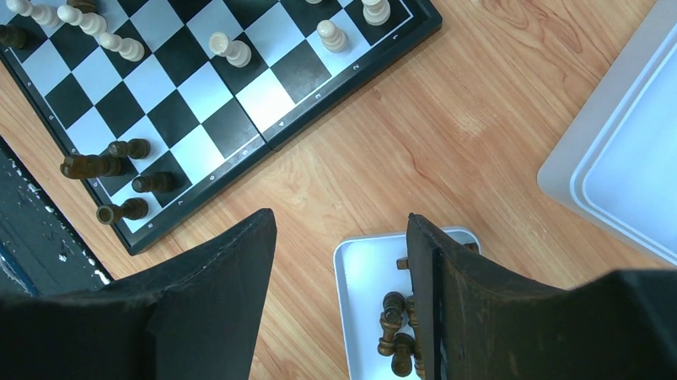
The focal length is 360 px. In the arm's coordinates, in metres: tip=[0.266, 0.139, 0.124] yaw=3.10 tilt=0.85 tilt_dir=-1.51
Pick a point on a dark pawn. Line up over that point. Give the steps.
Dark pawn: pixel (132, 211)
Where the gripper would land: (366, 195)
Error right in the picture ≈ -0.168 m
Error up in the picture ≈ -0.010 m
Picture right, in the arm's axes = (cos(yaw), sin(yaw)) = (cos(3.10), sin(3.10)) = (-0.999, 0.042)
Picture up, in the arm's axes = (-sin(yaw), cos(yaw)) = (-0.042, -0.999)
Move = error right * picture right + error up * picture up = -0.168 * (-0.999, 0.042) + (-0.010) * (-0.042, -0.999) = (0.168, 0.003) m
Target = tip + move = (0.266, 0.139) + (0.168, 0.003) = (0.434, 0.142) m
Distance to move = sqrt(0.168^2 + 0.003^2) = 0.168 m
Lined up to begin with (within 0.02 m)? 0.168 >= 0.02, so no
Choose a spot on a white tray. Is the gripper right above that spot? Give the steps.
White tray: pixel (368, 276)
Where the gripper would land: (366, 195)
Error right in the picture ≈ 0.000 m
Error up in the picture ≈ -0.059 m
Picture right, in the arm's axes = (cos(yaw), sin(yaw)) = (cos(3.10), sin(3.10)) = (-0.999, 0.042)
Picture up, in the arm's axes = (-sin(yaw), cos(yaw)) = (-0.042, -0.999)
Move = error right * picture right + error up * picture up = 0.000 * (-0.999, 0.042) + (-0.059) * (-0.042, -0.999) = (0.002, 0.059) m
Target = tip + move = (0.266, 0.139) + (0.002, 0.059) = (0.268, 0.198) m
Distance to move = sqrt(0.002^2 + 0.059^2) = 0.059 m
Lined up (within 0.02 m)? 0.059 >= 0.02, so no
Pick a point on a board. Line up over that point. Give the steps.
Board: pixel (217, 114)
Where the gripper would land: (366, 195)
Error right in the picture ≈ -0.105 m
Error up in the picture ≈ 0.059 m
Picture right, in the arm's axes = (cos(yaw), sin(yaw)) = (cos(3.10), sin(3.10)) = (-0.999, 0.042)
Picture up, in the arm's axes = (-sin(yaw), cos(yaw)) = (-0.042, -0.999)
Move = error right * picture right + error up * picture up = -0.105 * (-0.999, 0.042) + 0.059 * (-0.042, -0.999) = (0.102, -0.063) m
Target = tip + move = (0.266, 0.139) + (0.102, -0.063) = (0.368, 0.076) m
Distance to move = sqrt(0.102^2 + (-0.063)^2) = 0.120 m
Lined up to begin with (within 0.02 m)? 0.120 >= 0.02, so no
